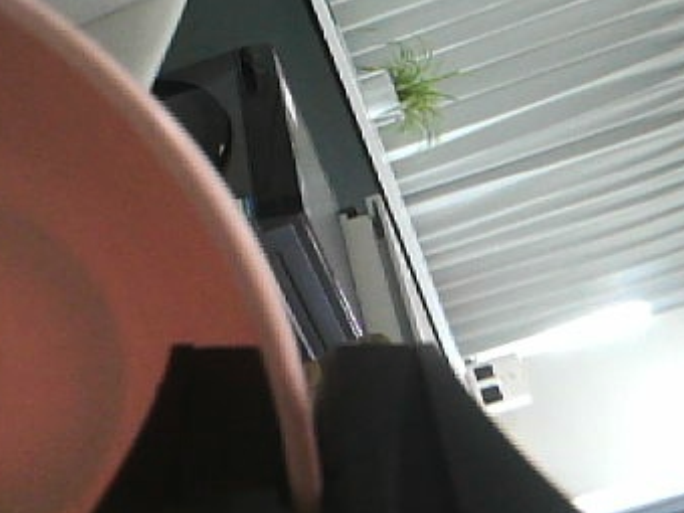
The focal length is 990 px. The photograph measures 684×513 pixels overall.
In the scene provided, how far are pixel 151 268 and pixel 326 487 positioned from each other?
63 mm

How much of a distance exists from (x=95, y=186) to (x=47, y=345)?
35 millimetres

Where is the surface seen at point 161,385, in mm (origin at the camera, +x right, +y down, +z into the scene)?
(-20, 14, 110)

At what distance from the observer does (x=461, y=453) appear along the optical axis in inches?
3.67

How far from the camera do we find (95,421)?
0.169 meters

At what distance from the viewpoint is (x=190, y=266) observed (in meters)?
0.144

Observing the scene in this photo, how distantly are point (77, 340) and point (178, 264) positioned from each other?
32 mm

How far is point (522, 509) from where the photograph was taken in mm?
86

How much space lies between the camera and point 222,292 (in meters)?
0.141

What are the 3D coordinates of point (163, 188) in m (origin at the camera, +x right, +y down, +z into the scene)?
(-0.025, -0.010, 0.138)

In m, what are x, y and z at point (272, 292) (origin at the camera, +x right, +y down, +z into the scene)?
(-0.008, 0.004, 0.112)

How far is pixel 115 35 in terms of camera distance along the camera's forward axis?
102.9 cm

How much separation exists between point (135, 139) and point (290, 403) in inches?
1.76

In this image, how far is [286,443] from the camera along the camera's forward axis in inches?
3.95

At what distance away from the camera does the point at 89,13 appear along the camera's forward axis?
1.024 meters

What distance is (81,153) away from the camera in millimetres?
144

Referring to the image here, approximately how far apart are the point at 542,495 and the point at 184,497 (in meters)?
0.031
